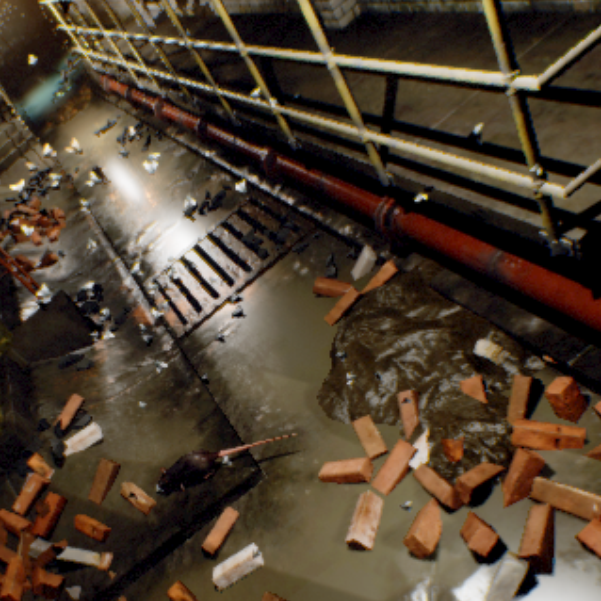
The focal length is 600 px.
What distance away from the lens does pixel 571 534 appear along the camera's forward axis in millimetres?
2801

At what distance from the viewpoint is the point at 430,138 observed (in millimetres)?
3859

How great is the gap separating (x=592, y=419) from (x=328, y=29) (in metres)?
4.41

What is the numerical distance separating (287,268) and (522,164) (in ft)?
8.42

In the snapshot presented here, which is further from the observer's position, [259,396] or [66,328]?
[66,328]

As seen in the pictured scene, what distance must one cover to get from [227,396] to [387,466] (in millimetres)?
1611

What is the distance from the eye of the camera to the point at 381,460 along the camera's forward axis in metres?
3.54

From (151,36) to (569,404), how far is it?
17.7ft

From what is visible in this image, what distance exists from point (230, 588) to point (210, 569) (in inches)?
8.7

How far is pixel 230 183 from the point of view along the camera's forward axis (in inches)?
291

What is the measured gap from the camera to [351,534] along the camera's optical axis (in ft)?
10.4

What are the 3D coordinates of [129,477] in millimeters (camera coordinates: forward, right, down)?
(4147, -1263, 1308)

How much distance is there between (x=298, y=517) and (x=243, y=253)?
309cm

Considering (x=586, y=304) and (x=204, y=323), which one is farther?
(x=204, y=323)

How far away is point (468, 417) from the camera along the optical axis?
334 cm

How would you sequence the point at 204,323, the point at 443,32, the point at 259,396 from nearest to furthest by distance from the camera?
the point at 259,396 < the point at 443,32 < the point at 204,323

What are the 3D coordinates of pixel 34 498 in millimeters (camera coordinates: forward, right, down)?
(4191, -2028, 1511)

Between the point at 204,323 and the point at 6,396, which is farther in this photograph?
the point at 204,323

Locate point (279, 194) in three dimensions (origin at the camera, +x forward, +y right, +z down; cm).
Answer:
(628, -25, -100)

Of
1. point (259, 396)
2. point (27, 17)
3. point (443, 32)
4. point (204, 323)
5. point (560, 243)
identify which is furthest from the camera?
point (27, 17)

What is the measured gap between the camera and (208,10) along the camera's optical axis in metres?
9.10

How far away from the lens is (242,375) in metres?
4.71

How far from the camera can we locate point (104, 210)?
9044 mm
